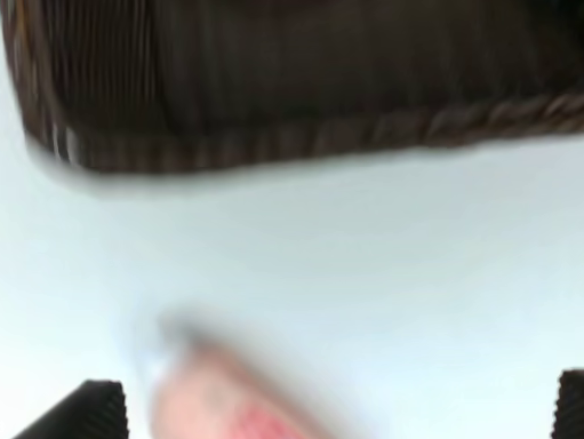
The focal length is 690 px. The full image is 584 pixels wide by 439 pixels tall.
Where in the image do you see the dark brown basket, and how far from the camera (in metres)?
(297,73), 0.348 metres

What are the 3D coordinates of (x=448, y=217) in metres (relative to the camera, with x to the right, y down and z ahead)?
(0.077, -0.001, 0.338)

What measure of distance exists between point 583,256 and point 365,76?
0.455 feet

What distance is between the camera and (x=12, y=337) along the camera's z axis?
344 millimetres

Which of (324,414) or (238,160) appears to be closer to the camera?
(238,160)

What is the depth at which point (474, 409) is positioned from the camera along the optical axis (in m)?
0.331

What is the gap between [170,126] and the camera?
347 mm

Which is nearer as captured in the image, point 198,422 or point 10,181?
point 198,422

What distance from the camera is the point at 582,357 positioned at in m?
0.331

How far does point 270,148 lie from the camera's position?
25.3 cm

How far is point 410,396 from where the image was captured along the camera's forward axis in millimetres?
332

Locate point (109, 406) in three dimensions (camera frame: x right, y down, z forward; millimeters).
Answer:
(-28, 28, 107)

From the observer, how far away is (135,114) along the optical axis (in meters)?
0.320

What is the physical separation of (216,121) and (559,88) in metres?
0.171

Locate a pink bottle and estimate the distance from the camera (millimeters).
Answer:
(249,438), 301 millimeters

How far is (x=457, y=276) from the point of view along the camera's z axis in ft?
1.101

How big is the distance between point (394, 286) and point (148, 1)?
0.613 feet

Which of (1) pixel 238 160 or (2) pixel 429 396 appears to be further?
(2) pixel 429 396

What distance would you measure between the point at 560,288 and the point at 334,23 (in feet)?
0.563
